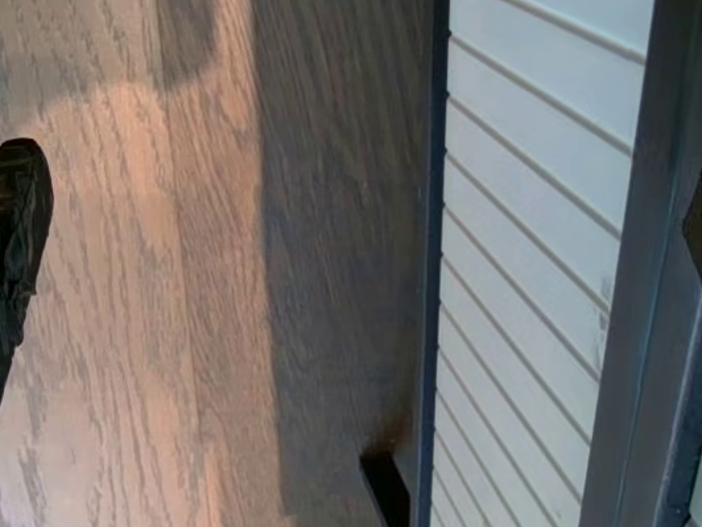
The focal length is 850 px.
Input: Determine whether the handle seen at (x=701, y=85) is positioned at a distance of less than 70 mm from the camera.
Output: no
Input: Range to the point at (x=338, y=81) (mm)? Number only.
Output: 402
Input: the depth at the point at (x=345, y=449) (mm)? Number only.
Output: 512
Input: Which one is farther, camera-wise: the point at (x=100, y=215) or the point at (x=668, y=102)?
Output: point at (x=100, y=215)
